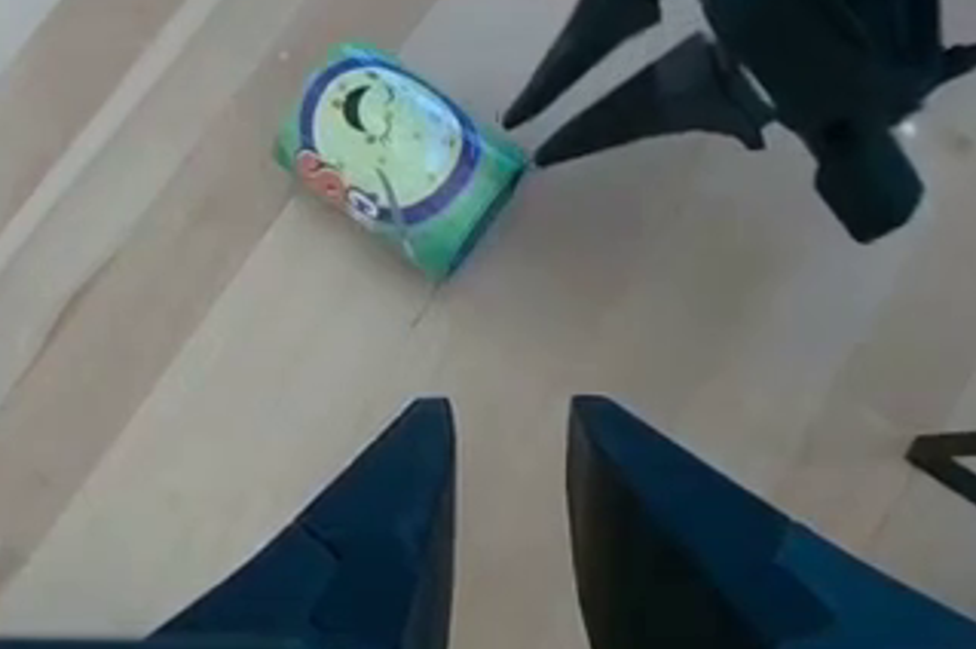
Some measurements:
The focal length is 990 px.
Could you tell me the width of the teal-sided can located at (x=383, y=145)? Give it in cm. Answer in JSON.
=> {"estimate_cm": 5.8}
What's the depth of the teal-sided can located at (x=383, y=145) in this frame? Give it in cm. Answer in JSON.
=> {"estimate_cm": 37.1}
